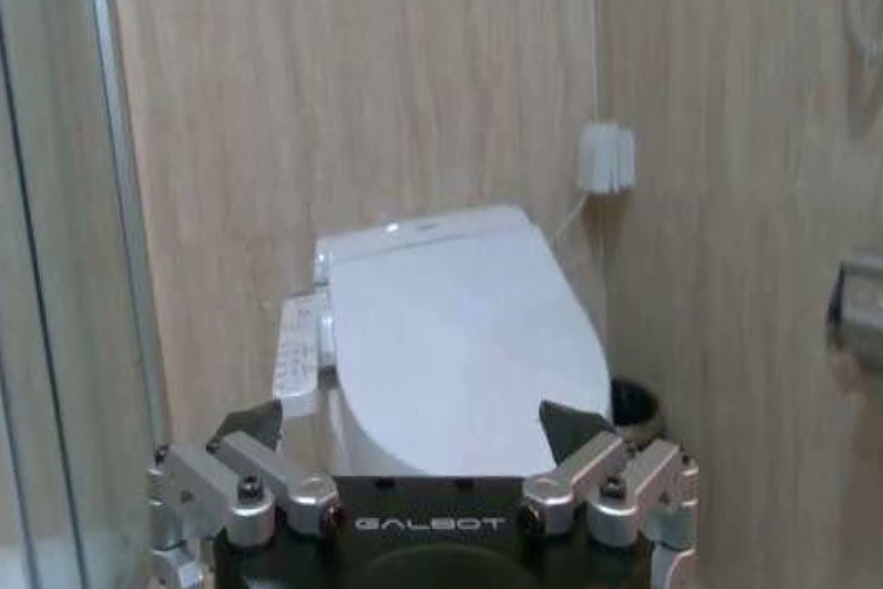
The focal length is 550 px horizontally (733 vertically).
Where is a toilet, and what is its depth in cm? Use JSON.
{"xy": [454, 325], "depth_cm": 78.3}
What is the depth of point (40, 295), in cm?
81.1
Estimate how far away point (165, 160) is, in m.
1.193
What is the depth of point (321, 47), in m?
1.214
